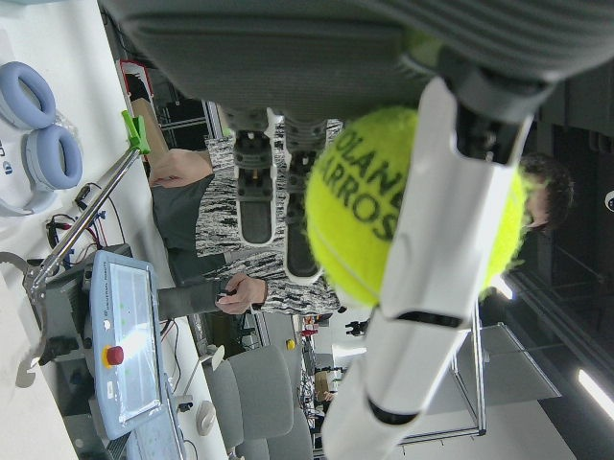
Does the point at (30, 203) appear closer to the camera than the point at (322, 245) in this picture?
no
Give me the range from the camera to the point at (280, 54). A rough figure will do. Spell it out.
eight centimetres
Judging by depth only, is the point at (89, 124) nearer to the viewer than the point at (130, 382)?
no
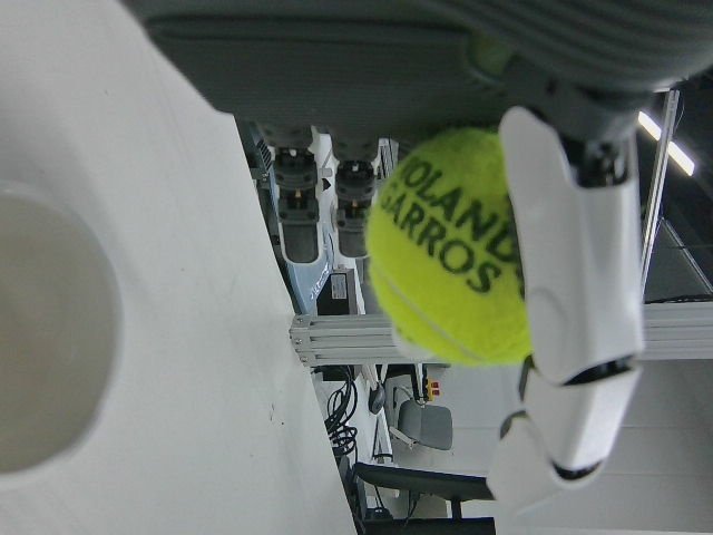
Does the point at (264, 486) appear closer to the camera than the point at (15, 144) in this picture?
no
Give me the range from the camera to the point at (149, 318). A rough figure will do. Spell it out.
thirty-six centimetres
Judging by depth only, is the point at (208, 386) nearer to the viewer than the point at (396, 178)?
no
